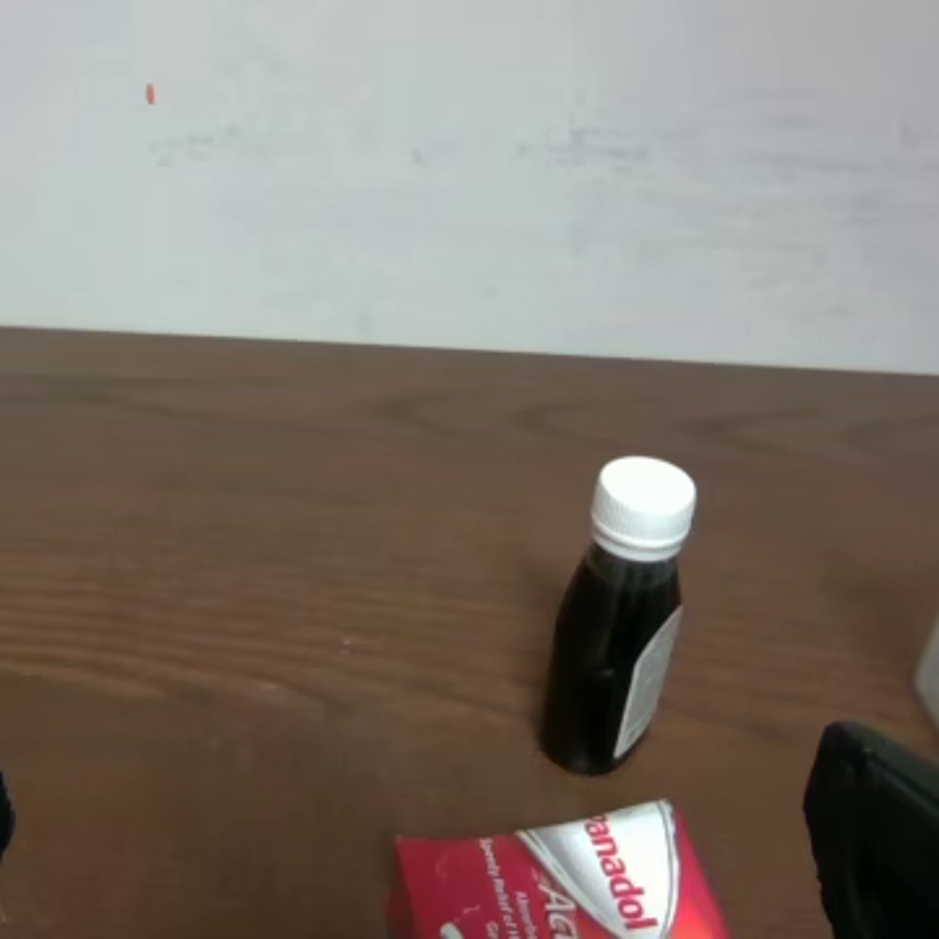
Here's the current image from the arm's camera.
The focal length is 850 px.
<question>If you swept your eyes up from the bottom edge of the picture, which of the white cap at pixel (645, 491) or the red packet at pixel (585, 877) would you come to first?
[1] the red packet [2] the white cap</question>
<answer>[1]</answer>
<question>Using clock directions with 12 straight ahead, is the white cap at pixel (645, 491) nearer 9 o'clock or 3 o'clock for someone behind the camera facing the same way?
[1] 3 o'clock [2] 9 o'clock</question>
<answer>[1]</answer>
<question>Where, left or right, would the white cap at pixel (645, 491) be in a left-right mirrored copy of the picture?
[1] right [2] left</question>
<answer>[2]</answer>
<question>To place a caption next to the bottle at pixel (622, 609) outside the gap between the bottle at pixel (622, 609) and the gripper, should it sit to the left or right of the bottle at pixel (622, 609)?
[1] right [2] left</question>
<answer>[1]</answer>
